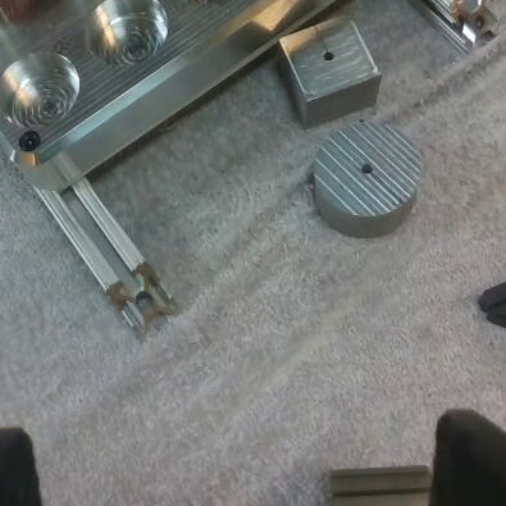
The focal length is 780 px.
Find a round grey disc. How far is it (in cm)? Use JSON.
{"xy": [369, 167], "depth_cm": 36.9}
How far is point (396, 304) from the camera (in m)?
0.37
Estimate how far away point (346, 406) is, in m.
0.36
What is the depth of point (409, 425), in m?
0.35
